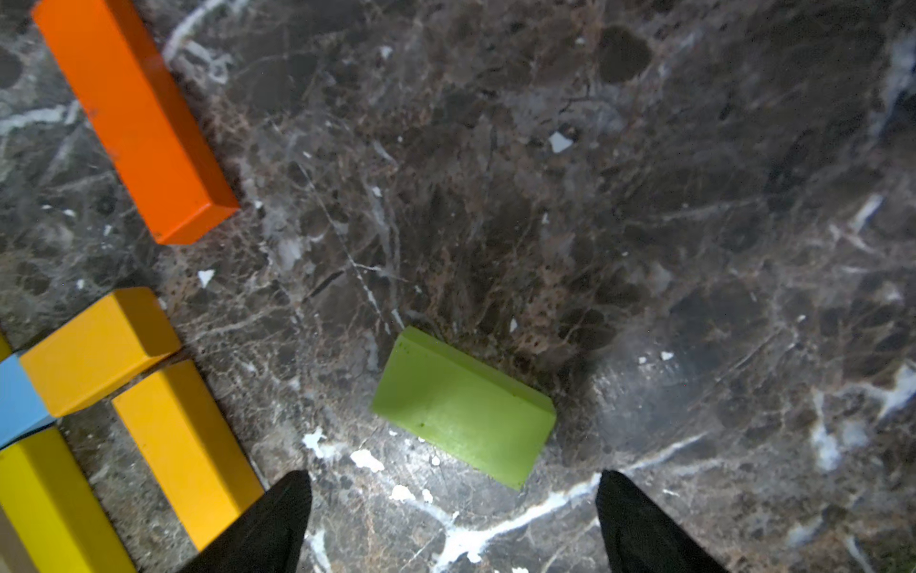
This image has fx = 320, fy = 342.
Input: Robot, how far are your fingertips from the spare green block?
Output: 1 inch.
